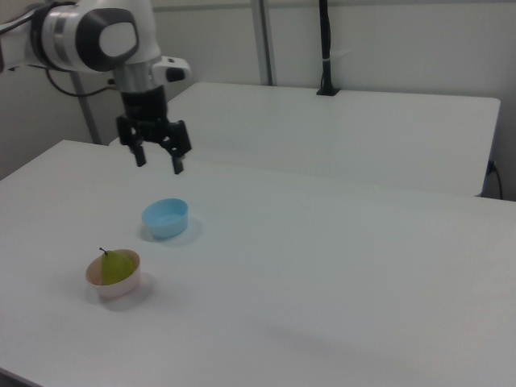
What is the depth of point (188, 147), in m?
0.891
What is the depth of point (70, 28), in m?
0.693
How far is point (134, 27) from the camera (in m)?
0.748
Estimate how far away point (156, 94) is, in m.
0.846
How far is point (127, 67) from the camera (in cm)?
79.9
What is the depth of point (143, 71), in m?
0.807
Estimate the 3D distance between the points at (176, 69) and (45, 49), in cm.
20.7
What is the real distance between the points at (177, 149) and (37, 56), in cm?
26.7
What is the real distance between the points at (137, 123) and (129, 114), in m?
0.042
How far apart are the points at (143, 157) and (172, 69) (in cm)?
20.9
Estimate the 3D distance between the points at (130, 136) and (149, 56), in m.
0.199
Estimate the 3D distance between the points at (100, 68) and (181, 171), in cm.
25.4
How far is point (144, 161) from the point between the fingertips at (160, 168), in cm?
4.4
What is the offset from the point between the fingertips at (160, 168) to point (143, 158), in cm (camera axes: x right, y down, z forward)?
-3.7, -2.1, 1.6
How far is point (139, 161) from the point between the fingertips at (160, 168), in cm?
4.5
